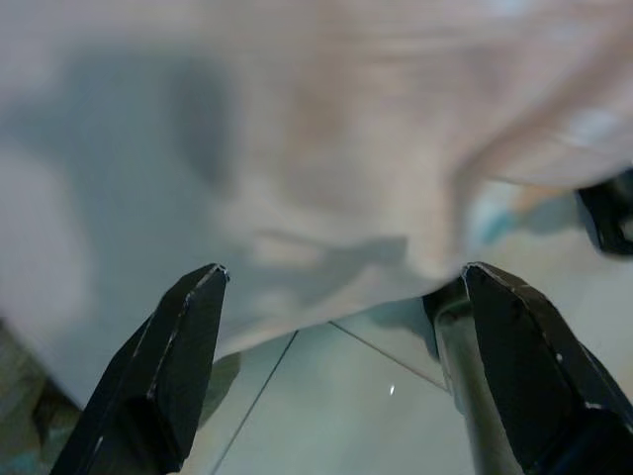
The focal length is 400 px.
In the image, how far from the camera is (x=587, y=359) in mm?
72

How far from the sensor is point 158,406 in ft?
0.224

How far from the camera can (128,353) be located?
0.073m

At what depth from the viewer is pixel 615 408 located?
2.52 inches

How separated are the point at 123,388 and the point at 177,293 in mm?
24

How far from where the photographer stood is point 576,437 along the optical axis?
0.223ft

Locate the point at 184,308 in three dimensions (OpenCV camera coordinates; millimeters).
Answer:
(-28, 15, 83)

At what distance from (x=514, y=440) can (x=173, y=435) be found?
0.226 feet

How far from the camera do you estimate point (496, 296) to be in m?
0.095

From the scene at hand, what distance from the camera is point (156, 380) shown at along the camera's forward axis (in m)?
0.069

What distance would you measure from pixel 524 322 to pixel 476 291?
2.5 cm

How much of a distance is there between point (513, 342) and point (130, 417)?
7.6 cm

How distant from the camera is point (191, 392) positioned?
0.272ft

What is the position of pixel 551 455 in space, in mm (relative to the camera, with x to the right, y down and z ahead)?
(42, 39, 72)
